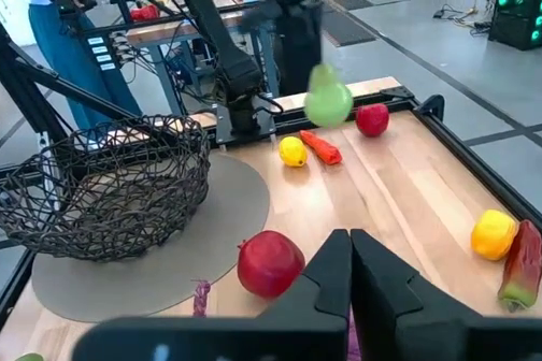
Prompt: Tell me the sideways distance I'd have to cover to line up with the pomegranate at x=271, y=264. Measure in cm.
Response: 5.6 to the left

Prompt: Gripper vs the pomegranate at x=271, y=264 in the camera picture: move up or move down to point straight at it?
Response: down

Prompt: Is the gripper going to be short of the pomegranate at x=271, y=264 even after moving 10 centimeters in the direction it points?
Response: yes

